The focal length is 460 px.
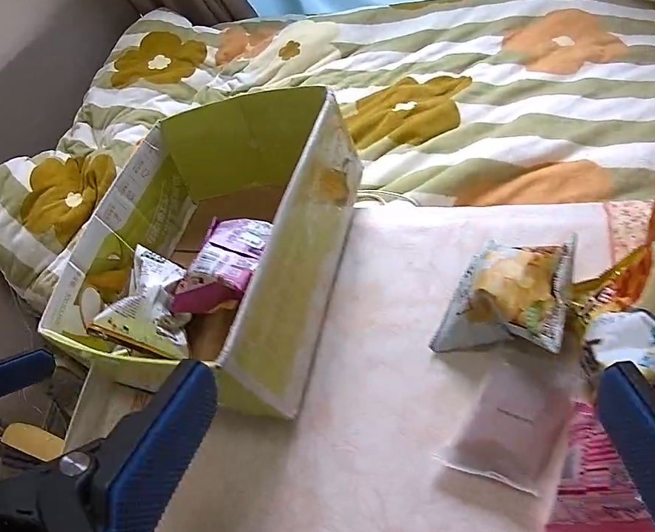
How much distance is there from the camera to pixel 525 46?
87.6 centimetres

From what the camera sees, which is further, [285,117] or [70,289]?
[285,117]

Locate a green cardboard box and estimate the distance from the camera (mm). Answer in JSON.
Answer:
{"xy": [299, 266], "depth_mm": 378}

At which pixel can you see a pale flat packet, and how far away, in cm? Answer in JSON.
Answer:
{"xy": [507, 429], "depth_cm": 28.7}

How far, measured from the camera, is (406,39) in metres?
1.04

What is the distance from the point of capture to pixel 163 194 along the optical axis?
551 millimetres

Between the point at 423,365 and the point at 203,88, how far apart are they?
1091 mm

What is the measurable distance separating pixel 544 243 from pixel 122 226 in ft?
1.51

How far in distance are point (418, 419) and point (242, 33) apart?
4.500 ft

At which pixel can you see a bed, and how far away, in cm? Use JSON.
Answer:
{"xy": [551, 80], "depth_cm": 78.8}

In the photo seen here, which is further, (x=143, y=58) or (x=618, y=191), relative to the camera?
(x=143, y=58)

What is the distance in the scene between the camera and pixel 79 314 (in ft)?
1.44

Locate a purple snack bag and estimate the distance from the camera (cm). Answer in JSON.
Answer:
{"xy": [228, 262], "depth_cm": 40.3}

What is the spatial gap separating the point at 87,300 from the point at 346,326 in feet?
0.93

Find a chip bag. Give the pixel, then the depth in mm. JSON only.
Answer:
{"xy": [514, 299], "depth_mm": 312}

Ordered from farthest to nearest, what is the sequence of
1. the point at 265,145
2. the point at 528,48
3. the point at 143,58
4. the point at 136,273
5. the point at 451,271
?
the point at 143,58
the point at 528,48
the point at 265,145
the point at 136,273
the point at 451,271

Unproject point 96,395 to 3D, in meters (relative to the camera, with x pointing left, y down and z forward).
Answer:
(0.266, 0.147, 0.458)

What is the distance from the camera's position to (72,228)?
0.98 m

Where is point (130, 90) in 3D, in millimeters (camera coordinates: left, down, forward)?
(588, -485, 1165)

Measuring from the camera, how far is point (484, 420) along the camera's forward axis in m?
0.30

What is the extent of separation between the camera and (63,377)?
124.1 centimetres

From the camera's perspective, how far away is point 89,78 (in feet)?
4.25
